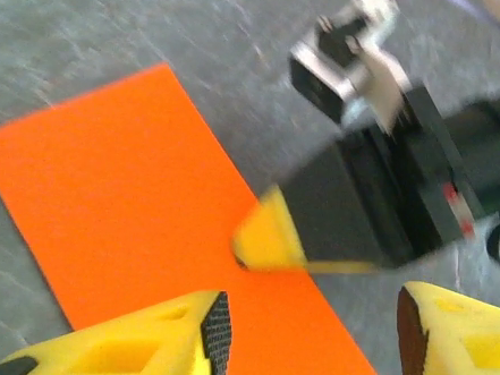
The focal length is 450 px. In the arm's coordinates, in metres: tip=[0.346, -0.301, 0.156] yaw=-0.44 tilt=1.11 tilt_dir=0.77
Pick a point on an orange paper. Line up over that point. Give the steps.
Orange paper: at (126, 198)
Spot straight below the gripper: (137, 361)
Gap right in the image ≈ -0.019 m
Gap up in the image ≈ 0.069 m
Image right, in the arm's axes = (cos(yaw), sin(yaw)) = (cos(-0.44), sin(-0.44)) = (0.905, -0.426)
Image up, in the arm's axes = (-sin(yaw), cos(yaw)) = (0.426, 0.905)
Move = gap right × image right + gap up × image up = -0.019 × (0.905, -0.426) + 0.069 × (0.426, 0.905) = (0.012, 0.071) m
Goal = tip + move = (0.346, -0.301) + (0.012, 0.071) = (0.358, -0.230) m
Distance to move = √(0.012² + 0.071²) = 0.072 m
Already lined up (within 0.02 m)? 0.072 ≥ 0.02, so no
